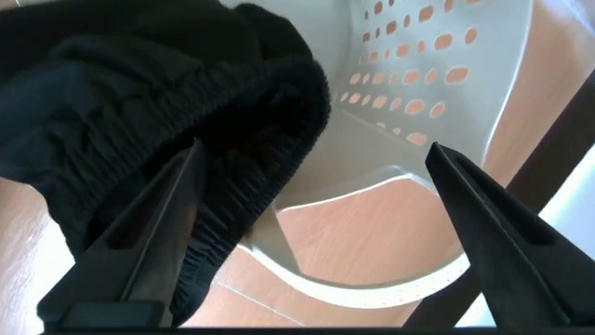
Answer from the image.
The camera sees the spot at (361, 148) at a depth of 32.0 centimeters.
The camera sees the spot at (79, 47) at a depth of 17.9 centimeters.
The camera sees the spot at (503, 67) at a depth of 25.0 centimeters.
